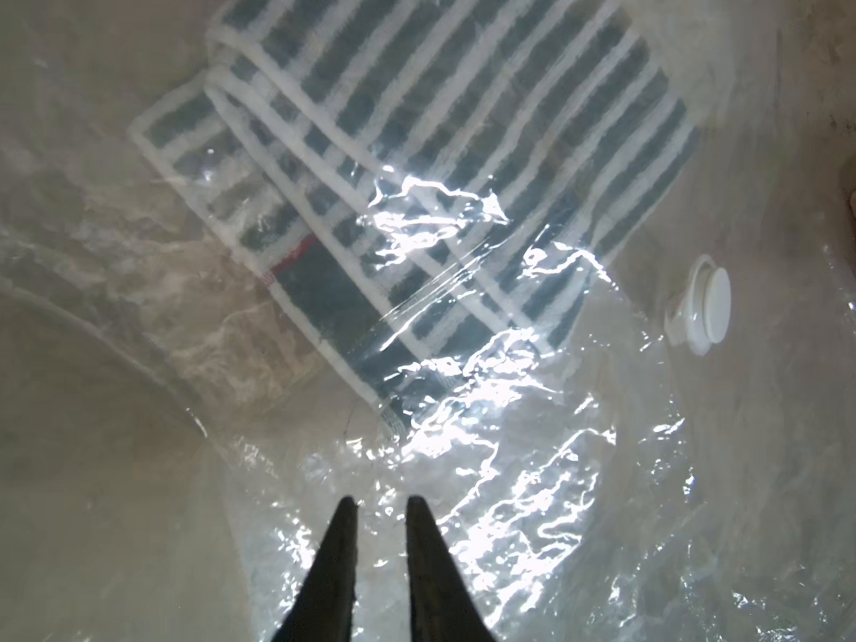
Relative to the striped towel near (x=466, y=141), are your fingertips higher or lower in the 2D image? In the 2D image, the fingertips appear lower than the striped towel near (x=466, y=141).
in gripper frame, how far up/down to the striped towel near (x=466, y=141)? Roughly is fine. It's 3 in up.
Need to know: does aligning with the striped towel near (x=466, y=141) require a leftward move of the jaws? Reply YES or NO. NO
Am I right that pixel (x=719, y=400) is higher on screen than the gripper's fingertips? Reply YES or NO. YES.
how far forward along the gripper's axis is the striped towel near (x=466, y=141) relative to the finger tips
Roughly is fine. That'd be 4 in.
